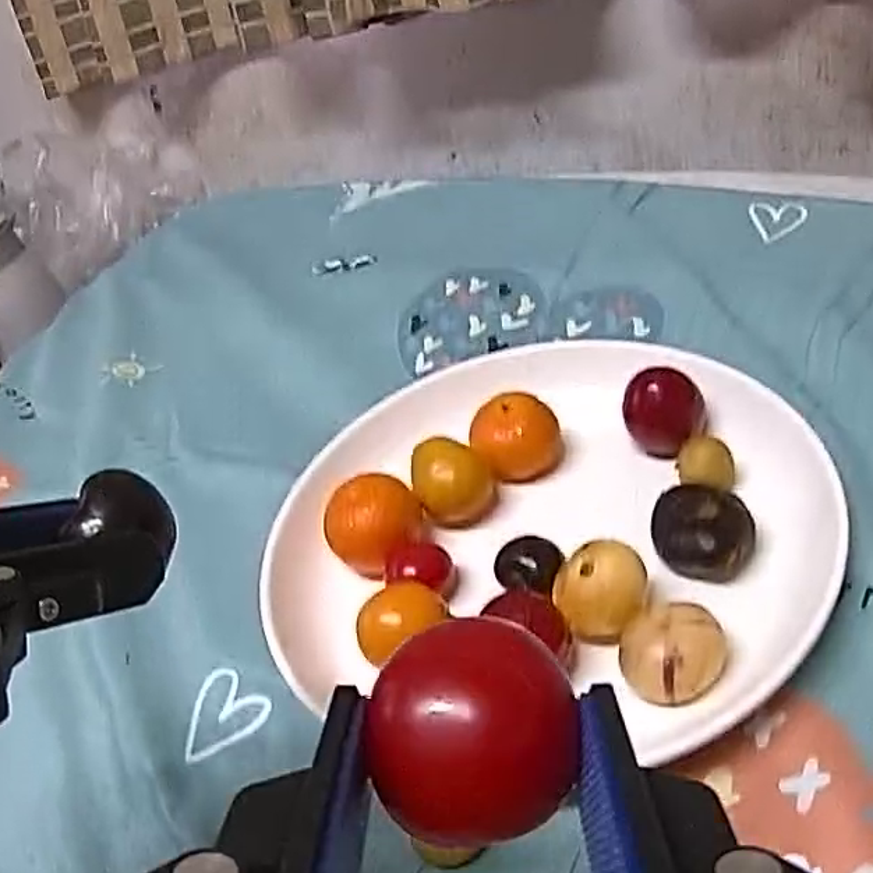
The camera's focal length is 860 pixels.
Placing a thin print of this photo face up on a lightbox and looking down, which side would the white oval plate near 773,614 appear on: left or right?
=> Right
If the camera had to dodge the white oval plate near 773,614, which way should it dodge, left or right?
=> Left
